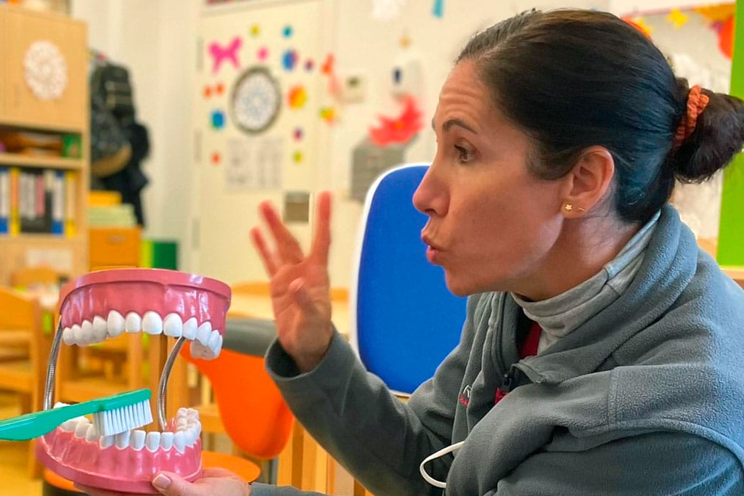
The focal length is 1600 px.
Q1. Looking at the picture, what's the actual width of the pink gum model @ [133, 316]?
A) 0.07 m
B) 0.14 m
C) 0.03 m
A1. B

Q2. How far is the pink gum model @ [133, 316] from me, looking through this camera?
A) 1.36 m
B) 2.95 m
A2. A

